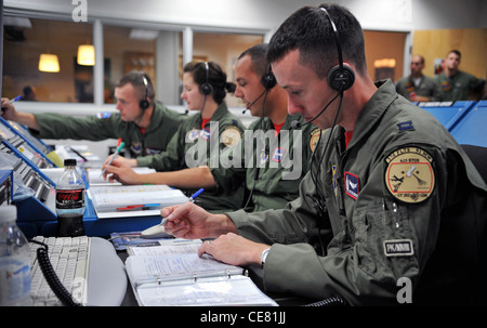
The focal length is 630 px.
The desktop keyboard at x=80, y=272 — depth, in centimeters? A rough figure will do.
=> About 123 centimeters from the camera.
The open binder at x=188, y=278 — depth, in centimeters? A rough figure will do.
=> About 123 centimeters from the camera.
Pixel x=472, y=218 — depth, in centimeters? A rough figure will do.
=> About 127 centimeters from the camera.
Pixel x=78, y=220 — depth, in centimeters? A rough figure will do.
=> About 154 centimeters from the camera.
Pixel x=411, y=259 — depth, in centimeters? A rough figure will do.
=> About 116 centimeters from the camera.
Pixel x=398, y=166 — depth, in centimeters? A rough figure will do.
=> About 120 centimeters from the camera.
